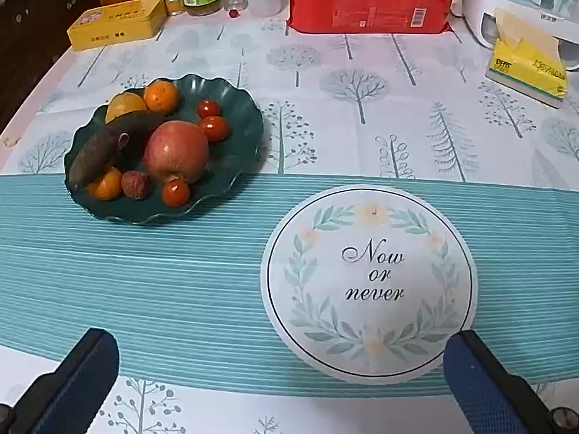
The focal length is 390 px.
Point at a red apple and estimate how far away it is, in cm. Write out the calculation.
Position in the image: (178, 147)
Opposite edges: (145, 149), (208, 152)
Span in the image = sqrt((208 - 145)**2 + (152 - 149)**2) = 63 px
True span ~ 6.3 cm
Distance = focal length * true span / span in the image = 390 * 6.3 / 63 = 39.0 cm
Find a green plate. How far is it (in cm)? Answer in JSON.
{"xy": [234, 156], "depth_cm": 42.2}
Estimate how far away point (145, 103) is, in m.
0.456
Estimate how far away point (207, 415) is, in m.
0.278
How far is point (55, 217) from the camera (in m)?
0.399
